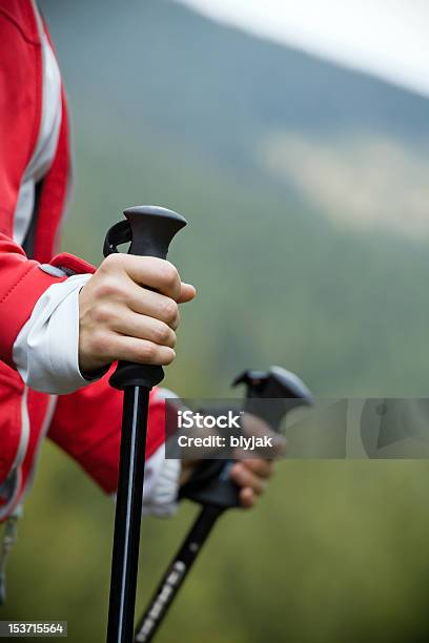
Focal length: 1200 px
Query: Does the camera see the trekking pole at x=221, y=486 at a greater distance than the black pole grip at x=143, y=244?
Result: yes
Query: Is point x=1, y=103 more distant from the camera than 18 inches?
Result: yes
Query: Pick the farther one: the black pole shaft at x=128, y=515 or point x=23, y=137. Tell me briefly.
Result: Point x=23, y=137, I'd say.
Query: How far off is point x=48, y=378 from whoever took this picture? I need it in inches. Tell me briefly.
Result: About 32.9 inches.
Query: Estimate depth: point x=38, y=276. I need it in inches. Tell me briefly.
Result: That's 33.6 inches.
